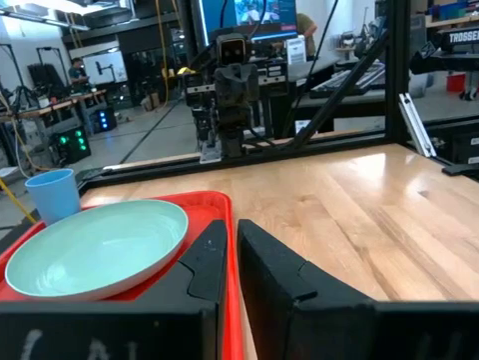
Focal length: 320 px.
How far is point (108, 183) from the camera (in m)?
0.778
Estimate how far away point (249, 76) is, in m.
0.532
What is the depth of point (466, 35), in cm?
73.5
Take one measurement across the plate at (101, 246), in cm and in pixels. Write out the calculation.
Actual size ≈ 23.3 cm
Edges: (7, 283), (188, 223)
Size in the image = sqrt((188 - 7)^2 + (283 - 223)^2) = 191 px
